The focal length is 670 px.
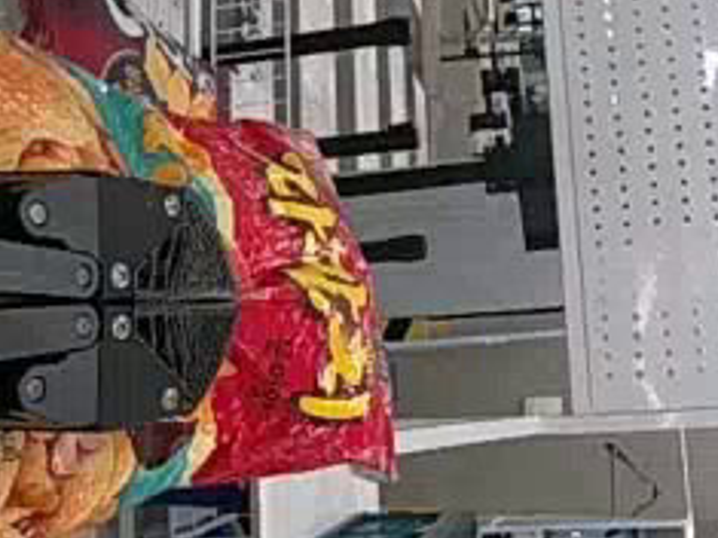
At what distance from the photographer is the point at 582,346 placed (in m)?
0.537

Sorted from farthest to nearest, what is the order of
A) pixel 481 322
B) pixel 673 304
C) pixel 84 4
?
1. pixel 481 322
2. pixel 673 304
3. pixel 84 4

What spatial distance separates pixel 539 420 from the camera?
53.2 centimetres

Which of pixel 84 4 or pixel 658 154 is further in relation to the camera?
pixel 658 154

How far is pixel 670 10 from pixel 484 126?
9.191 m

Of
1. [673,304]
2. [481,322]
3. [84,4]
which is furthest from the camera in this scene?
[481,322]

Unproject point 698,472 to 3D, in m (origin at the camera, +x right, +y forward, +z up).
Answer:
(1.054, 1.910, -0.634)

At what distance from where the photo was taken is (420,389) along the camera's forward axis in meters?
2.246

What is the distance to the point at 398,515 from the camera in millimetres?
1327

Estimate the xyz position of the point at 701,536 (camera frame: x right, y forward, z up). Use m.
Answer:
(1.574, 2.811, -1.238)

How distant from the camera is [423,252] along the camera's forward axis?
5.963 feet

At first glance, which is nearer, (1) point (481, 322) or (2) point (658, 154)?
(2) point (658, 154)

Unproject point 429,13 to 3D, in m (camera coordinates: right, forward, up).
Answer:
(0.732, 6.800, 2.588)

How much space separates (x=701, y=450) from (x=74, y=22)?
206.5 cm

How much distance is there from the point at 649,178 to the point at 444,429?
0.281m

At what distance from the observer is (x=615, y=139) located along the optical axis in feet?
1.828

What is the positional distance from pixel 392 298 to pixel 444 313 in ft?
0.630

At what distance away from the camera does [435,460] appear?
2.180 meters

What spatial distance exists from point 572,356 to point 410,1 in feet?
20.984

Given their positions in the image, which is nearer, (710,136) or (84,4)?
(84,4)

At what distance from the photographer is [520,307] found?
2201 mm

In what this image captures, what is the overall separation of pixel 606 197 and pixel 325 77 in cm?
355.4

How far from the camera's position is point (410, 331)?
7.537 ft
